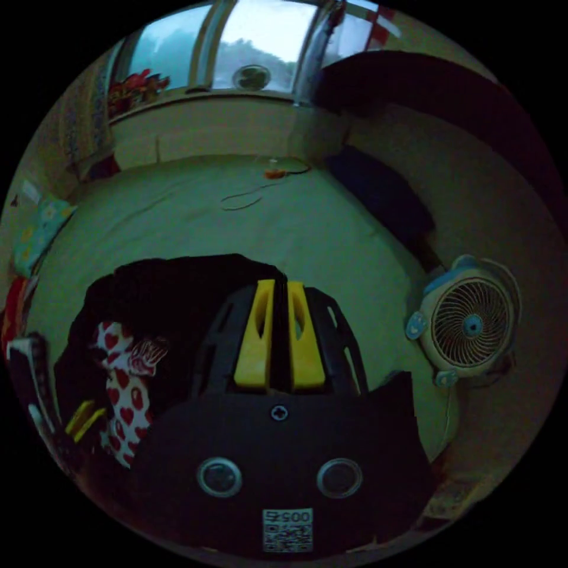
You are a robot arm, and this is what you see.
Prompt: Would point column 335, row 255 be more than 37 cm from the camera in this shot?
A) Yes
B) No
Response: A

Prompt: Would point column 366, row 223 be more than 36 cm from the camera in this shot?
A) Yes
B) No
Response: A

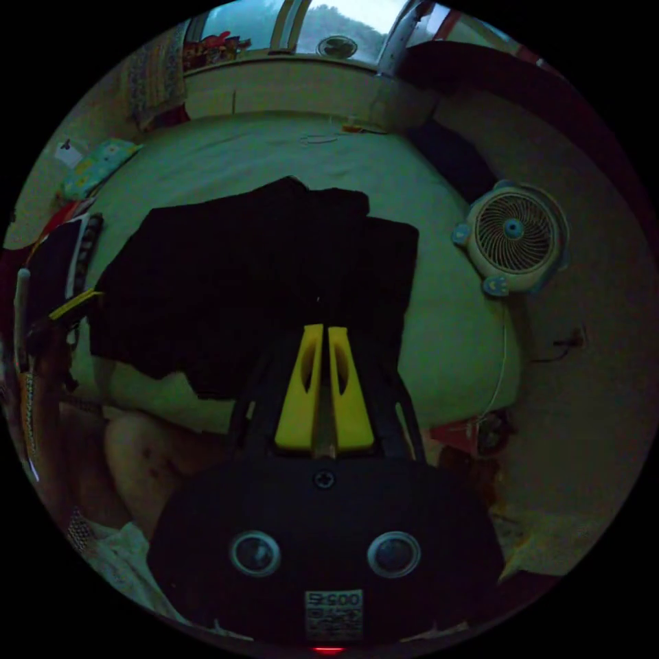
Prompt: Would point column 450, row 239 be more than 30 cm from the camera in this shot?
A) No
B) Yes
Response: B

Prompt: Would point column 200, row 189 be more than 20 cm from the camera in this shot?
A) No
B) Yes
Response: B

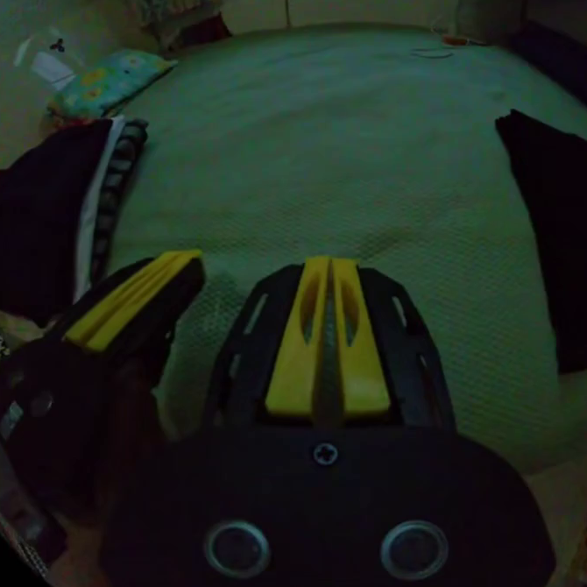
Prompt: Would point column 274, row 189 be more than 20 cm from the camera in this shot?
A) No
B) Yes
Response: B

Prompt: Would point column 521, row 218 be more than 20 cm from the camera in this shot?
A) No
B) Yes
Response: B

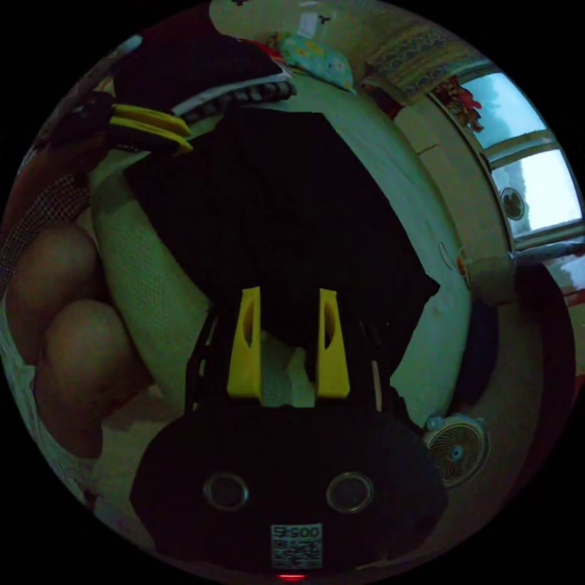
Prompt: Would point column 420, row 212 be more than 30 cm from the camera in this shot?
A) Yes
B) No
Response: A

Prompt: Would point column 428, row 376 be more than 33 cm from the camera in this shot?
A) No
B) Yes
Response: B

